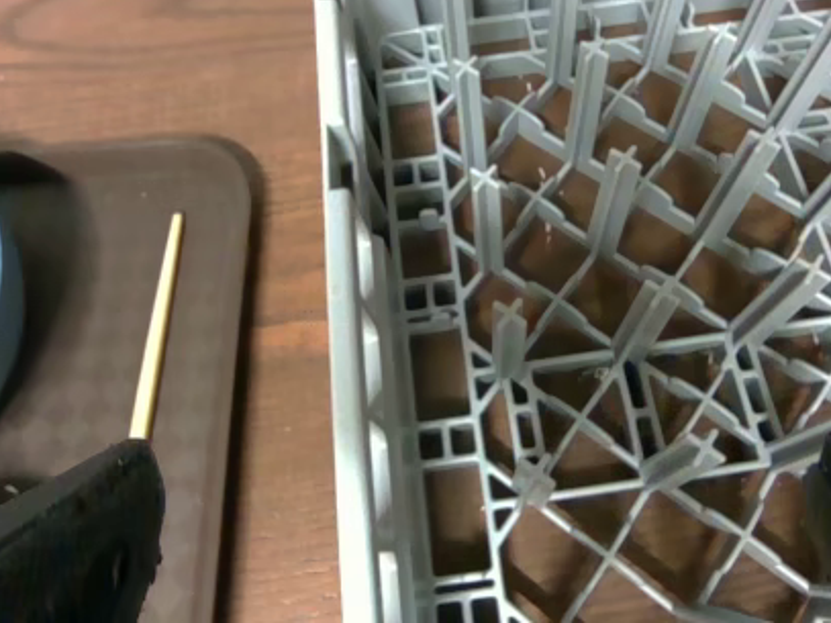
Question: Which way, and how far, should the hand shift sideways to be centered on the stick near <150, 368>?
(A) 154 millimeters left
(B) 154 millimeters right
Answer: A

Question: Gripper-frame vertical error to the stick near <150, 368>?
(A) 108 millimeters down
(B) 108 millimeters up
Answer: A

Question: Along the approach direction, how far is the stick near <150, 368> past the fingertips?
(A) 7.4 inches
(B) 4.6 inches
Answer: A

